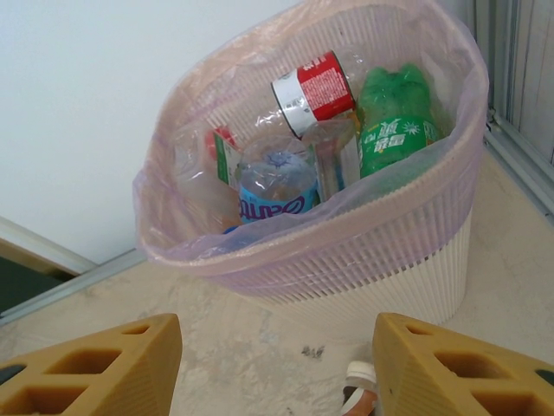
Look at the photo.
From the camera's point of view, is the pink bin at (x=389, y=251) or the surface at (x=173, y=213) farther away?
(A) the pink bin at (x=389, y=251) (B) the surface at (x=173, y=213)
B
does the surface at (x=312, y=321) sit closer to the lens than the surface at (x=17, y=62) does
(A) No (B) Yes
B
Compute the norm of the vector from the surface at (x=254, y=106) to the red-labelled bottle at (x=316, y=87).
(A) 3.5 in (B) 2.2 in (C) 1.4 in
A
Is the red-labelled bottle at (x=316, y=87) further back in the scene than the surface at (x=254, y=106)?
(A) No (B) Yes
A
